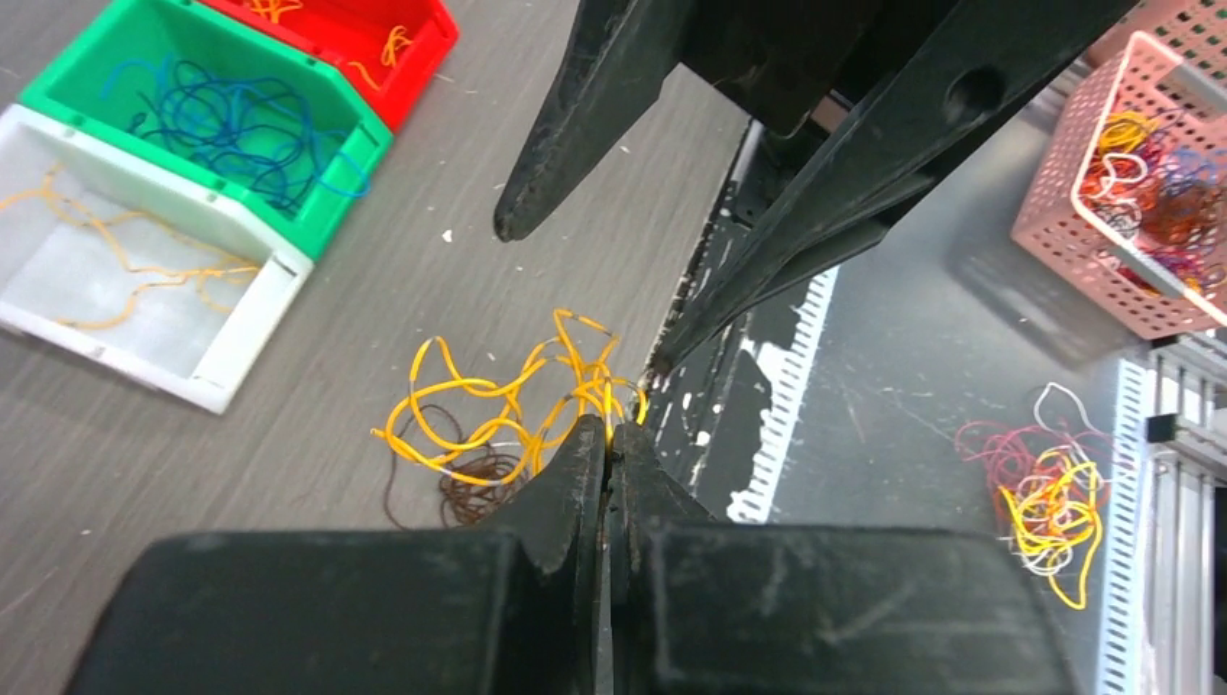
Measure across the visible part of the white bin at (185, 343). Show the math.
True span ≈ 12.1 cm
Opposite edges: (82, 353), (165, 172)
Span in the image = √((165 - 82)² + (353 - 172)²) = 199 px
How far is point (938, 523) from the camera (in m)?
0.544
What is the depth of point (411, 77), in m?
0.498
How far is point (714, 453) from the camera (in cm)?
50.8
